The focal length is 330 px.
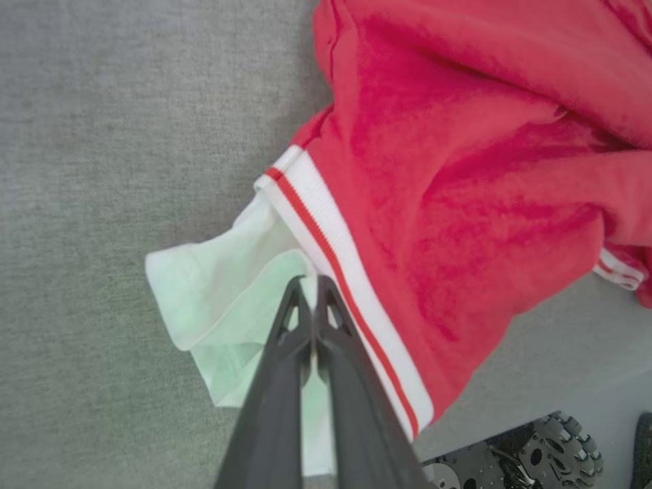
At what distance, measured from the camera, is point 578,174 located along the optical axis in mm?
168

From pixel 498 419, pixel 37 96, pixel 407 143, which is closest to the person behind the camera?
pixel 37 96

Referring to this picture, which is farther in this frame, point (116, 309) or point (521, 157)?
point (521, 157)

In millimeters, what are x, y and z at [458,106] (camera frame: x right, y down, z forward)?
(62, -65, 156)

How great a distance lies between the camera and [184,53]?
4.86 inches

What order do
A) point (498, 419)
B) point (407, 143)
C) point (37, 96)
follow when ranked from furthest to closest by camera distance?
point (498, 419), point (407, 143), point (37, 96)

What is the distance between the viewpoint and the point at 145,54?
0.386 ft

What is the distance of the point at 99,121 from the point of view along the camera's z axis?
11.4 cm

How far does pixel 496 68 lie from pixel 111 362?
0.210m

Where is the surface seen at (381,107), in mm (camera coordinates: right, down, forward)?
(25, -61, 148)

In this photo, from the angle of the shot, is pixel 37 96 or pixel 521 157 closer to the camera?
pixel 37 96

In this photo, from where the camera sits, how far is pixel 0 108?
103 mm

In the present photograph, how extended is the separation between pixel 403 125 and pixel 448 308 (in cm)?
8.4

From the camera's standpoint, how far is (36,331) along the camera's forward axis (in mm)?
111

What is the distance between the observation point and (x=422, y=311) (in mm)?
148

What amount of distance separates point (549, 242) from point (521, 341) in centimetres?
6.4

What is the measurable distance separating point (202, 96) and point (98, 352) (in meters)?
0.106

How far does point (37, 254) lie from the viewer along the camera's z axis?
11.0cm

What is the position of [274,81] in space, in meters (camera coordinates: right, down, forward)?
(-0.022, -0.070, 0.140)

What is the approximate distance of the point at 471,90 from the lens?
159 mm

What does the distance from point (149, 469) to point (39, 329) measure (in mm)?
73

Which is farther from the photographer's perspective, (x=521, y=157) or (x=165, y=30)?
(x=521, y=157)

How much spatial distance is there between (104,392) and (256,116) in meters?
0.124
